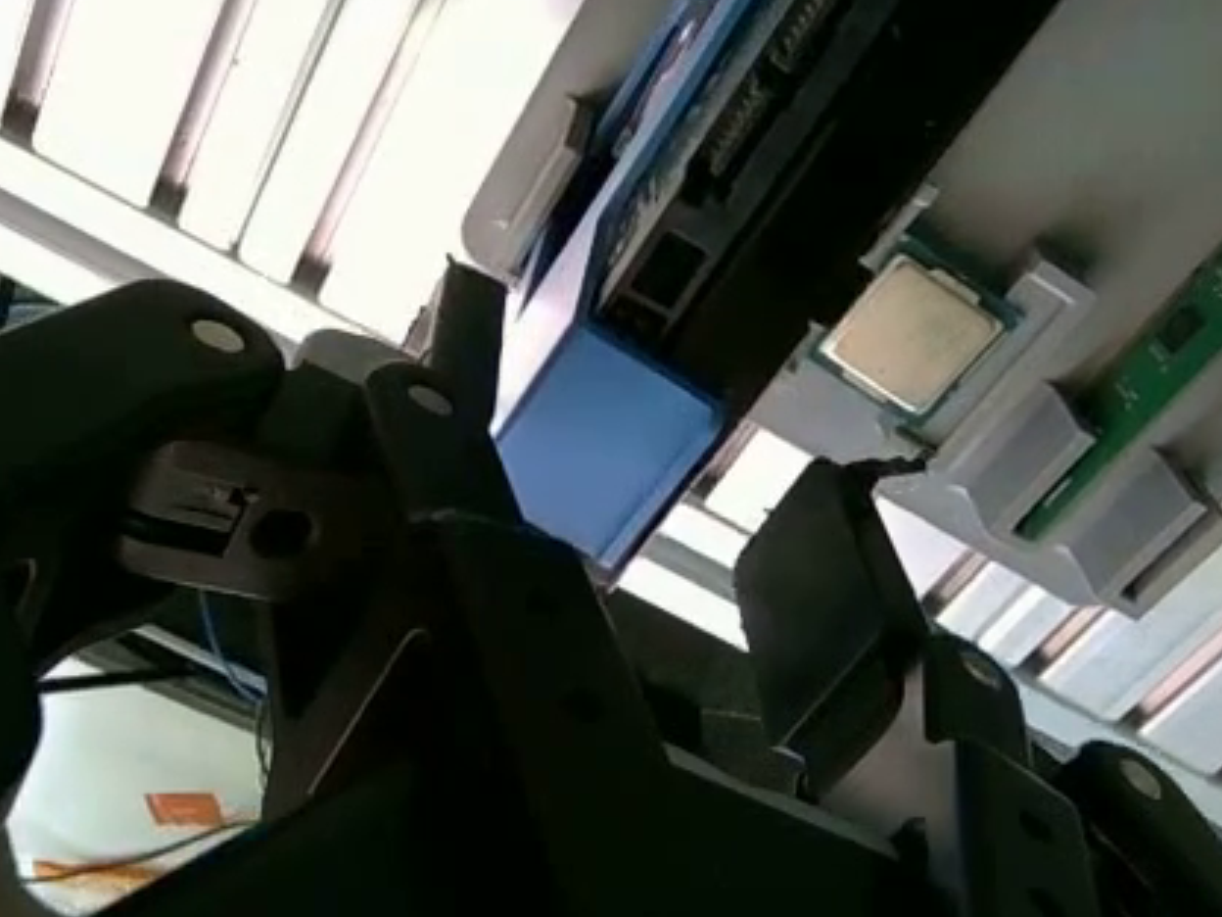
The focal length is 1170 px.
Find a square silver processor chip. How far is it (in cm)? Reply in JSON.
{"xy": [912, 333], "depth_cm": 27.2}
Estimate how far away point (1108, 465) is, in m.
0.269
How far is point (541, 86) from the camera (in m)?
0.265
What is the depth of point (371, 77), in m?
0.272
